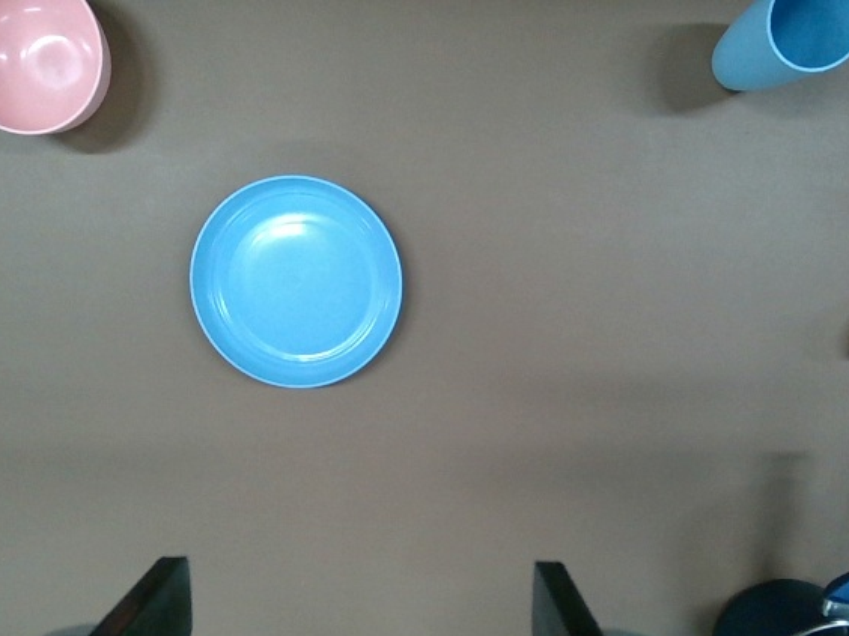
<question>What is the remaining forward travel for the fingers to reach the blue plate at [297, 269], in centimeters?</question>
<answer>41.2 centimeters</answer>
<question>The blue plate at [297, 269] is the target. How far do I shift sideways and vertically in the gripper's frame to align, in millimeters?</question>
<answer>left: 89 millimeters; up: 103 millimeters</answer>
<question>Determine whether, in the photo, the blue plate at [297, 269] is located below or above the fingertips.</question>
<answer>above</answer>
